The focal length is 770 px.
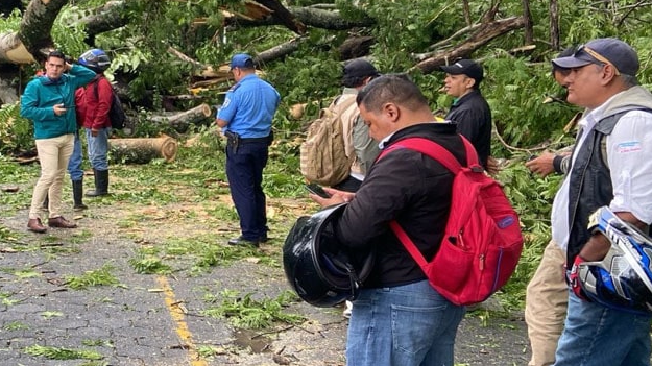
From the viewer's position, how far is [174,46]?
1641 cm

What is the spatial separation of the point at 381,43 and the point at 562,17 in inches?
138

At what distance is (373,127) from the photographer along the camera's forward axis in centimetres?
310

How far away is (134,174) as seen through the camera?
1305 cm

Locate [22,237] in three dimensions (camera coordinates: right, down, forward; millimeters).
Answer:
(-3207, 573, 8120)

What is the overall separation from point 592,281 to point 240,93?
5128 millimetres

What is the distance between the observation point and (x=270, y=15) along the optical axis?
1463 centimetres

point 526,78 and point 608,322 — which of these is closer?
point 608,322

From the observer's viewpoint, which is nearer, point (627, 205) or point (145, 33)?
point (627, 205)

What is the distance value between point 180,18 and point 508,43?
581 centimetres

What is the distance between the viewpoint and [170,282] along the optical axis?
6.74m

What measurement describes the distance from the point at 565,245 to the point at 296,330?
2.63m

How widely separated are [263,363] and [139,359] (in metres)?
0.78

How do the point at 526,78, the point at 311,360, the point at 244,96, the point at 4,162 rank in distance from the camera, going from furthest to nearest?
the point at 4,162 → the point at 526,78 → the point at 244,96 → the point at 311,360

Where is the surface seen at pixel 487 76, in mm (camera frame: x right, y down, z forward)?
(2335, -1537, 11239)

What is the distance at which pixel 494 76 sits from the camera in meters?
10.7

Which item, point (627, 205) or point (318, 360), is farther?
point (318, 360)

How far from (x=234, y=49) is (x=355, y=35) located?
245cm

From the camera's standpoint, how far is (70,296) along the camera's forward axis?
20.1 feet

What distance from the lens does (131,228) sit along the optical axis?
29.0 feet

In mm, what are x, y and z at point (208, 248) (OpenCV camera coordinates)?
(-1202, 670, 7867)

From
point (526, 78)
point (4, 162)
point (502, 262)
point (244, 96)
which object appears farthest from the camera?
point (4, 162)

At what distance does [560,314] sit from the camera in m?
4.03
